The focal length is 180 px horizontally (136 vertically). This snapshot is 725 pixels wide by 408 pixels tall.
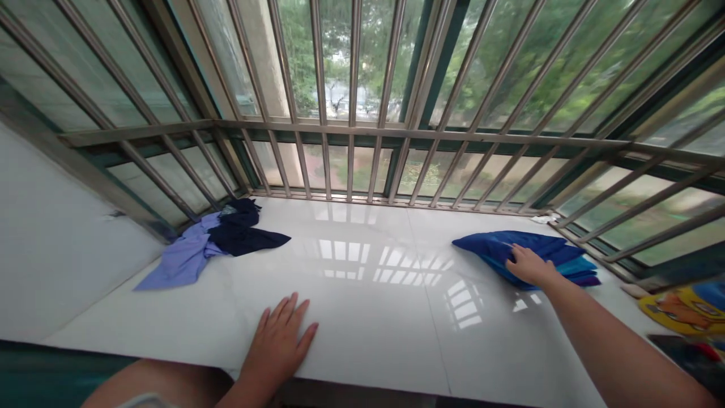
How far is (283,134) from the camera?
0.730 meters

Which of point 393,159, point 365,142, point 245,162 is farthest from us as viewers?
point 245,162

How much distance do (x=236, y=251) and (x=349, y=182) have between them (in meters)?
0.530

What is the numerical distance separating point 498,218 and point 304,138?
1.005m

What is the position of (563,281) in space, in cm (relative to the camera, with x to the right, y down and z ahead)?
(43.1, 23.1, 36.7)

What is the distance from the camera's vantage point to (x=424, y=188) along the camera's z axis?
4478 millimetres

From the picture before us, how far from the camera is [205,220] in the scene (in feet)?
2.173

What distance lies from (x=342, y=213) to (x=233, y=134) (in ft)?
2.171

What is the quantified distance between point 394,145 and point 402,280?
4.607 feet

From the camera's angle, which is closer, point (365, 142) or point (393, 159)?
point (365, 142)

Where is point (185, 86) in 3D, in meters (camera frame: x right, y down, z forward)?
(-0.543, -0.467, 0.554)

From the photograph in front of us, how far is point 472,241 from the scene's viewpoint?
1.965 feet

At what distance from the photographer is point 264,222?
1.053m

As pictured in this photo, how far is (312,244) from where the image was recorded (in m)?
1.249

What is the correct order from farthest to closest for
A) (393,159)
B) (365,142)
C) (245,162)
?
(245,162), (393,159), (365,142)

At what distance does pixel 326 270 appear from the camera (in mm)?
1579

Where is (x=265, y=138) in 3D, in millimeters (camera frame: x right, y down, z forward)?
(-372, -322, 712)

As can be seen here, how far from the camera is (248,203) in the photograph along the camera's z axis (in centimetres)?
79.2

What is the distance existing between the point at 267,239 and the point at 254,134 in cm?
54.1

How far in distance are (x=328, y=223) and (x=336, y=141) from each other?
627 mm

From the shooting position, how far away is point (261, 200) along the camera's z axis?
0.869 m
